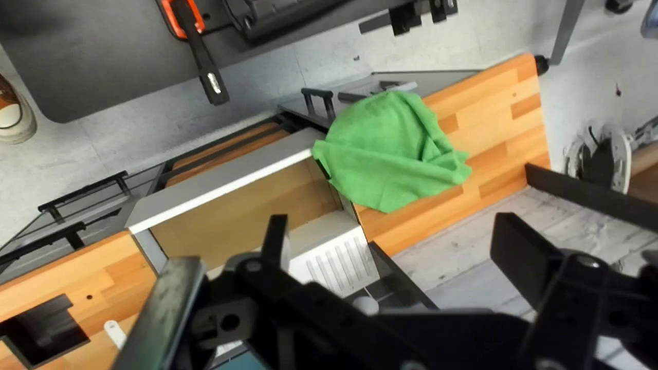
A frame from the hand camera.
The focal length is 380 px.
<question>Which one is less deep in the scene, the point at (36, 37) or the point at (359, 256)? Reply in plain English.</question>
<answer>Of the point at (36, 37) and the point at (359, 256), nearest the camera position is the point at (36, 37).</answer>
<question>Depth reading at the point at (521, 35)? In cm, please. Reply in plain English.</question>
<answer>The point at (521, 35) sits 127.2 cm from the camera.</answer>
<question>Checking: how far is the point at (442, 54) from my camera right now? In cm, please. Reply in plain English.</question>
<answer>The range from the camera to the point at (442, 54) is 121.3 cm.</answer>
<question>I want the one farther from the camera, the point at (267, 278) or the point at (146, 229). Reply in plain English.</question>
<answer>Of the point at (267, 278) and the point at (146, 229), the one with the larger depth is the point at (146, 229).</answer>
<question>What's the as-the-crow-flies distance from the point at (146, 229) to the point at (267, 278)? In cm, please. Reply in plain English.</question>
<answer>Between the point at (146, 229) and the point at (267, 278), the distance is 58.5 cm.</answer>
